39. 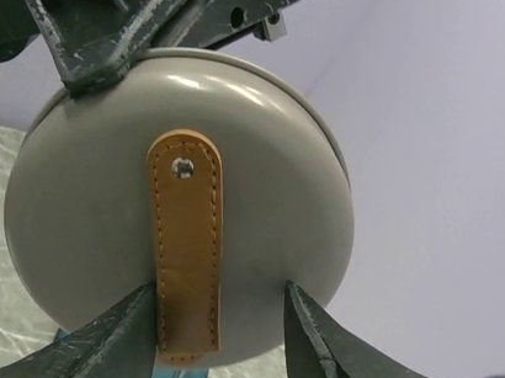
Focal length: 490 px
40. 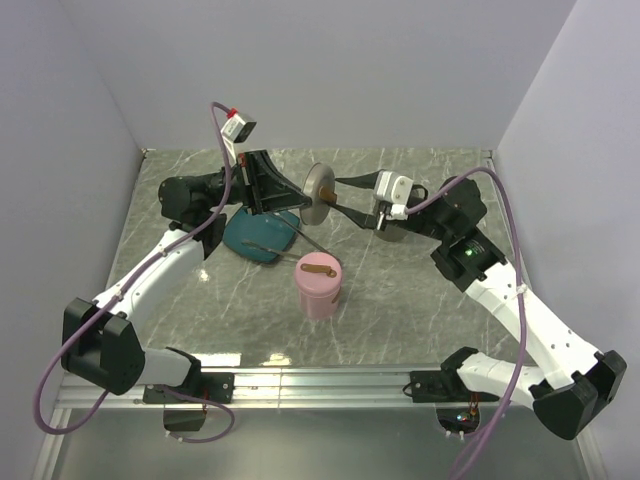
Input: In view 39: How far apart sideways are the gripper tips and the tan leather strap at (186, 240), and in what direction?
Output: Left: 0.8 cm
